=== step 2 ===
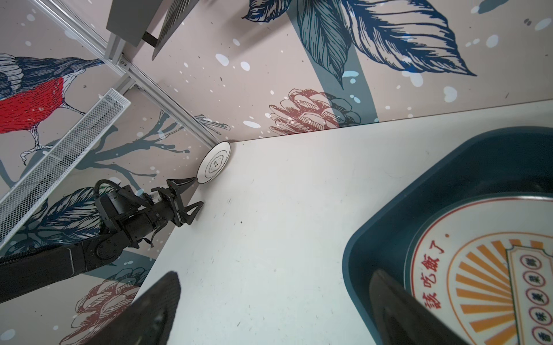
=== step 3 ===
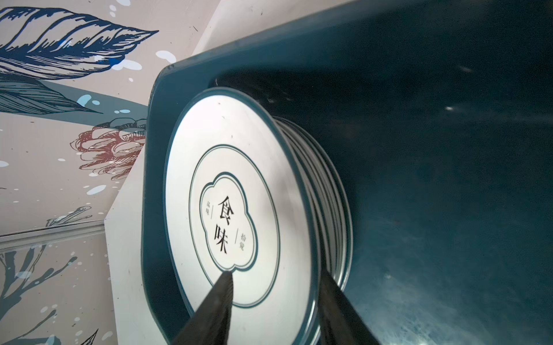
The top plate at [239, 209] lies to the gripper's left.
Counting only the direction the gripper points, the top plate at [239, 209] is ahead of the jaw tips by 5 centimetres.
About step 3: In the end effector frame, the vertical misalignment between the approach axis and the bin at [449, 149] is 5 centimetres up.
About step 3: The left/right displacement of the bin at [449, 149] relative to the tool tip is 10 centimetres to the right.
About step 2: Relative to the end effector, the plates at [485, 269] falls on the right.
